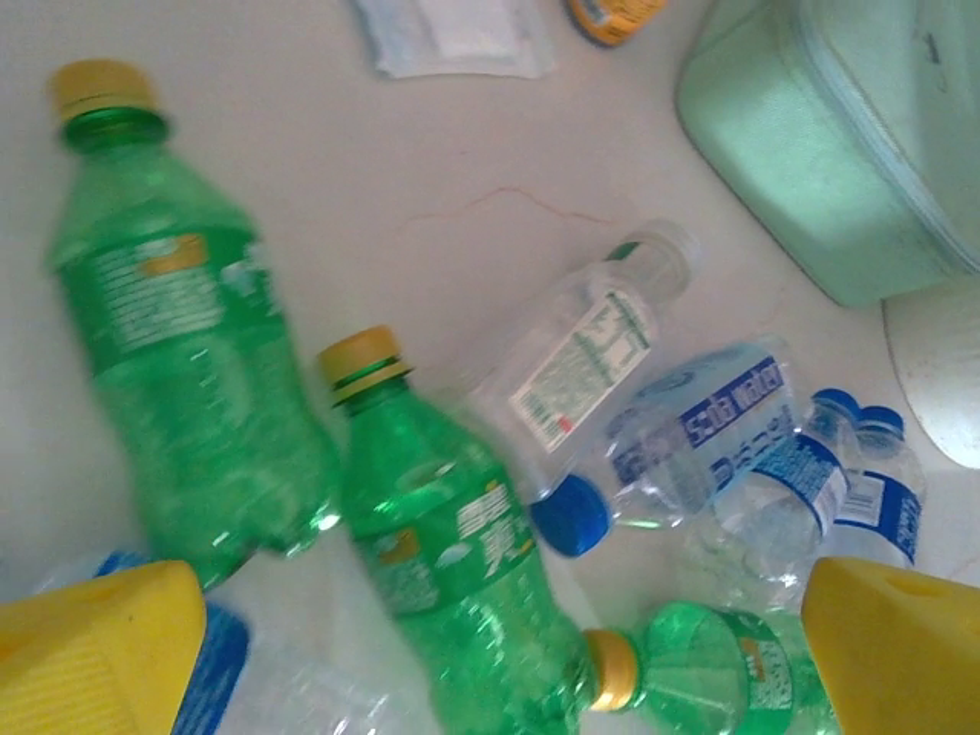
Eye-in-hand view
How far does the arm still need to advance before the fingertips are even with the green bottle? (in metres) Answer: about 0.076 m
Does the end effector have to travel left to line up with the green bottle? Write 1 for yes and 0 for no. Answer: 1
